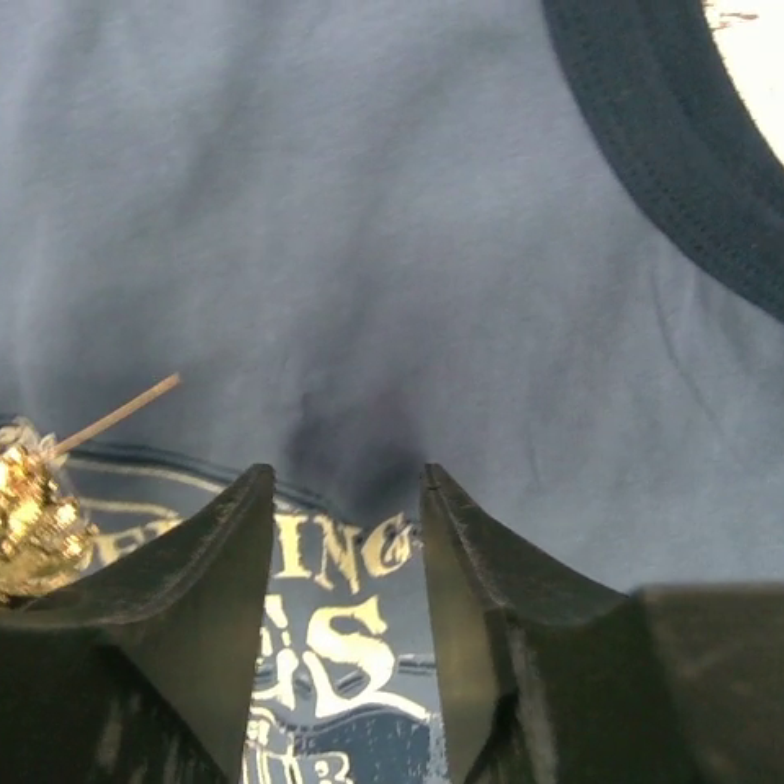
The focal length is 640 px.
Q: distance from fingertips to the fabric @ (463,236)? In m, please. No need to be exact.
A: Something like 0.06 metres.
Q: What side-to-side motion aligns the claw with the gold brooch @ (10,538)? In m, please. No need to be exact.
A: It's 0.06 metres to the left.
